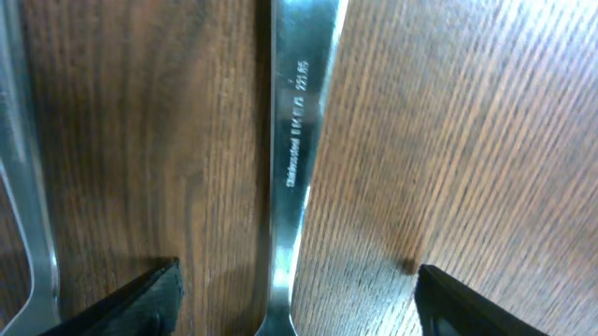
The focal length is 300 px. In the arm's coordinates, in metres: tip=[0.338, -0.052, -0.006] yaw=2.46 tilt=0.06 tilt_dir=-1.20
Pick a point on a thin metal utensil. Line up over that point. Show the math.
Thin metal utensil: pixel (308, 20)
Where the gripper would land: (296, 273)
Gap right in the picture ~ 0.003 m
Gap up in the picture ~ 0.073 m
Picture right, in the arm's axes = (cos(yaw), sin(yaw)) = (cos(2.46), sin(2.46)) = (-0.777, 0.630)
Picture up, in the arm's axes = (-sin(yaw), cos(yaw)) = (-0.630, -0.777)
Move = gap right * picture right + gap up * picture up = 0.003 * (-0.777, 0.630) + 0.073 * (-0.630, -0.777) = (-0.048, -0.055) m
New position = tip + move = (0.338, -0.052) + (-0.048, -0.055) = (0.290, -0.107) m
Distance to move = sqrt((-0.048)**2 + (-0.055)**2) = 0.073 m
Already lined up (within 0.02 m)? 0.073 >= 0.02, so no
